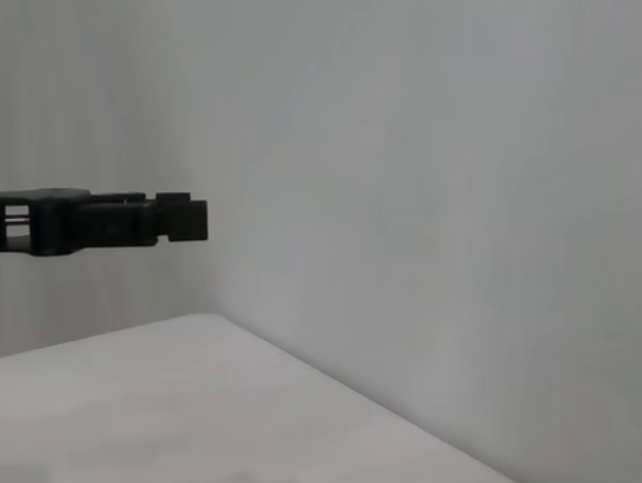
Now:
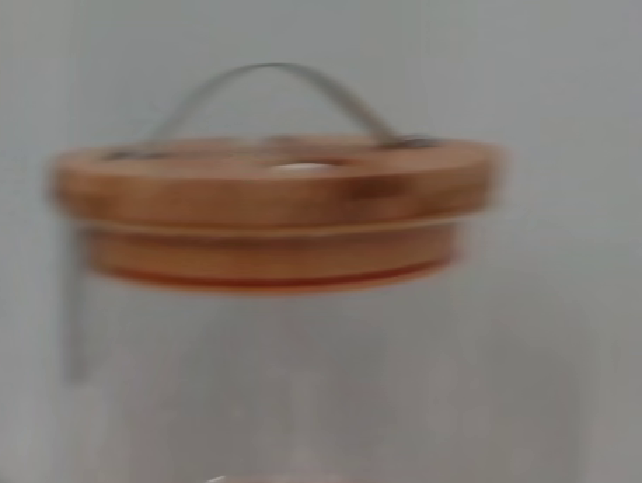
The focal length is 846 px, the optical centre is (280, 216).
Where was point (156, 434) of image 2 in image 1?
[640, 388]
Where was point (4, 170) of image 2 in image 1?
[471, 49]
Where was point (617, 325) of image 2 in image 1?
out of view
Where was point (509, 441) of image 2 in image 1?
out of view
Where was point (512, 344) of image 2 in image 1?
out of view
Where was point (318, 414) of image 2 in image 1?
out of view
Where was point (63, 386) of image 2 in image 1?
[509, 310]
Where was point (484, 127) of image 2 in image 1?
out of view
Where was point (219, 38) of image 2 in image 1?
out of view
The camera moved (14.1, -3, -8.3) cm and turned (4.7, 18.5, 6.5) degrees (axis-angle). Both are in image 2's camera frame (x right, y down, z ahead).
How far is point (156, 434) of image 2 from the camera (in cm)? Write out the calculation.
In image 1: (640, 388)
Lens distortion: small
Without the rotation = (640, 388) rotated by (-4.7, -18.5, -6.5) degrees = (371, 420)
Parallax in x = 371 - 156 = 215 px
Pixels from centre = 371 - 280 = 91 px
Depth = (focal length × move right - pixels from centre × move ahead) / parallax = (846 × 14.1 - 91 × (-8.3)) / 215 = (11928.6 - (-755.3)) / 215 = 12683.9 / 215 = 59.0 cm
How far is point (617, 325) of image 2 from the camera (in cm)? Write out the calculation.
In image 1: out of view, so can't triangulate
Depth by eye ≈ 38.9 cm
